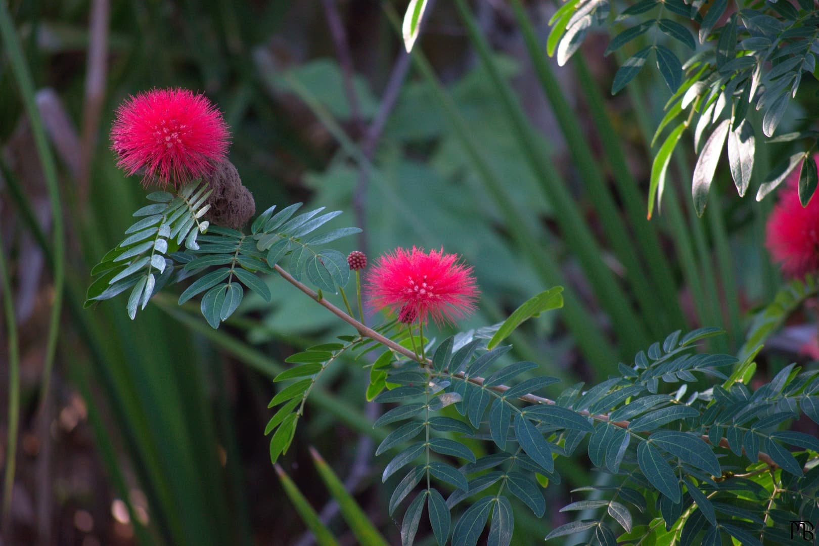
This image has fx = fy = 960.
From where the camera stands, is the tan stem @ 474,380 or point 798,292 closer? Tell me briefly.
Looks like the tan stem @ 474,380.
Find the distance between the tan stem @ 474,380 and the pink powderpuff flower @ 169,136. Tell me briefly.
Roughly 7.7 in in a straight line.
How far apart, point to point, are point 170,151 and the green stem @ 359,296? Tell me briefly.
Straight line: 4.6 in.
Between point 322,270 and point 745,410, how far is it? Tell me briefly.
About 8.6 in, straight-line.
